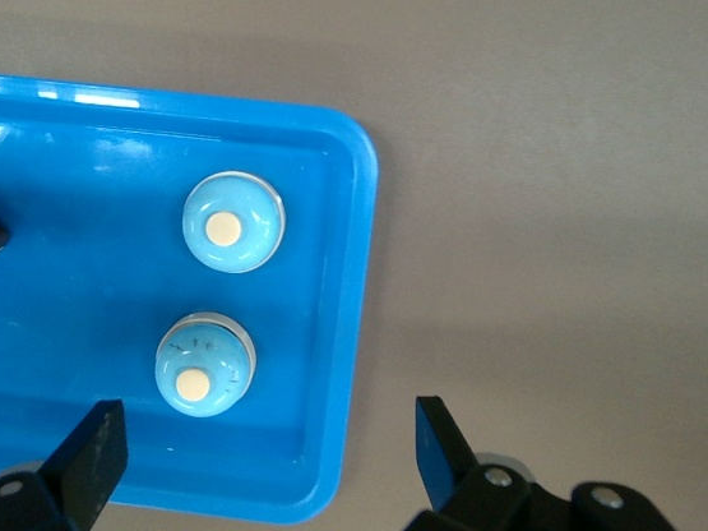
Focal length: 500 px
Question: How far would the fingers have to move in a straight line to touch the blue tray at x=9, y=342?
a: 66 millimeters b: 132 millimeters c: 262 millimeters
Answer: c

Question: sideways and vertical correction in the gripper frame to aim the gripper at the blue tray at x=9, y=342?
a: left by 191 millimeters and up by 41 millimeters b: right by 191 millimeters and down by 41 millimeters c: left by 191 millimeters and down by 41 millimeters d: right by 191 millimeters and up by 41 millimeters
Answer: c

